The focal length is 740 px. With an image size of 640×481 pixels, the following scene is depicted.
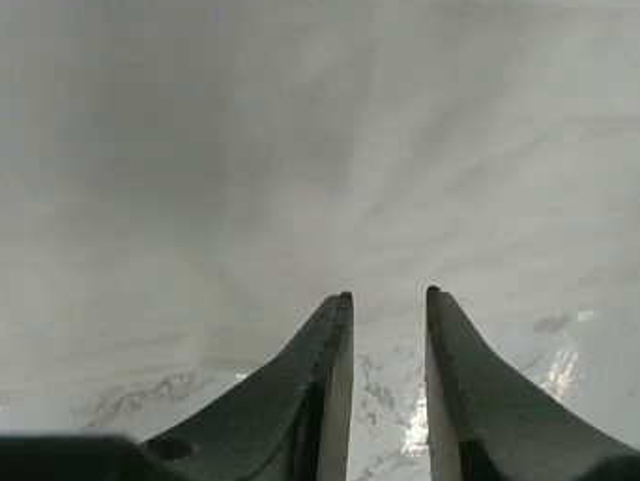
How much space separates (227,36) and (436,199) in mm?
69

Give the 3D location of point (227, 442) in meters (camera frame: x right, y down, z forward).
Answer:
(-0.010, 0.021, 0.078)

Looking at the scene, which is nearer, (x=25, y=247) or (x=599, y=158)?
(x=25, y=247)

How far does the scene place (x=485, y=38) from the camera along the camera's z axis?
163 millimetres

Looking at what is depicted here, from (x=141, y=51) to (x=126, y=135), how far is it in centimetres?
1.9

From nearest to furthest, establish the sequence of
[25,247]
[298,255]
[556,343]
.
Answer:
[25,247]
[298,255]
[556,343]

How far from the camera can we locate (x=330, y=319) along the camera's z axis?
4.93 inches

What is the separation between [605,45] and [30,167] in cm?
13.3

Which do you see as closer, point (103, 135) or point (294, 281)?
point (103, 135)

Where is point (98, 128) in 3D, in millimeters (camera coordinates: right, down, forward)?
(-45, -23, 153)

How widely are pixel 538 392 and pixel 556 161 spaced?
111 mm

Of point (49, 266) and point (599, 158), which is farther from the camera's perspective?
point (599, 158)

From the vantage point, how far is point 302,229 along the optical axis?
0.181 meters

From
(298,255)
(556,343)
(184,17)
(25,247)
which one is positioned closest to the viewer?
(184,17)

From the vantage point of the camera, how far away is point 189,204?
16.9 centimetres

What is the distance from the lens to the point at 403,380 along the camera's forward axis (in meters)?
0.226

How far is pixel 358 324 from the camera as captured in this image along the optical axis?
20.6 cm

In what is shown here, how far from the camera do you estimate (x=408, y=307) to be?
208 millimetres

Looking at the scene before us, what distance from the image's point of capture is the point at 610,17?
167 mm

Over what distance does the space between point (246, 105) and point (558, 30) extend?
75mm

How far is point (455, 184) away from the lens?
0.609ft

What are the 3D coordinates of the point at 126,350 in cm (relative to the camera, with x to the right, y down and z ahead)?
(-4.8, 2.7, 18.9)

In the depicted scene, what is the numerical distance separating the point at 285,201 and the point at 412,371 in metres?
0.079
